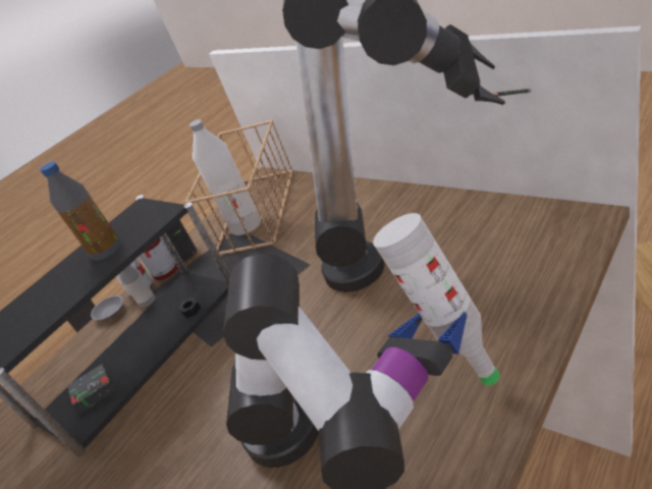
I'm trying to figure out if the bottle near (80, 213) or the nut near (189, 308) is closer to the camera. Which? Tell me briefly.

The bottle, I think.

Work out how far the box near (91, 388) is from the camera's viewpoint. Give it in metres. Tell me briefly.

The camera is 1.17 metres from the box near (91, 388).

Is pixel (508, 110) more in the foreground than pixel (173, 271)?

yes

Pixel (535, 252) — depth? Give it in metres. Tell me briefly.

Somewhere near 1.14 metres.

Which is nearer to us in this shot, pixel (166, 313) or pixel (329, 168)? Tell me briefly.

It looks like pixel (329, 168) is nearer.

Determine whether pixel (138, 202) or pixel (594, 443) is closer to the camera. Tell me briefly.

It's pixel (138, 202).

If you measured straight from the nut near (189, 308) to the bottle near (80, 213) with a ruler, what would you get? Give it in metres. Tell me briefly.

I'd say 0.32 metres.

